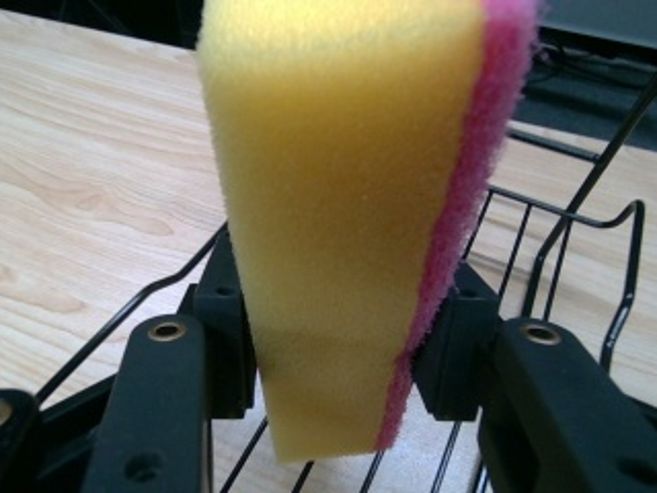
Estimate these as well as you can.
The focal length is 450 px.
Operator: Find the sponge. Give the pixel, then the depth in inches.
Robot: column 339, row 206, 1.8 in
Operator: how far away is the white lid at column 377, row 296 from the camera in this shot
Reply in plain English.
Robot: I can't answer that: there isn't a white lid in the photo.
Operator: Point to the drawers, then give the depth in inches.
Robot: The camera can't see the drawers from here.
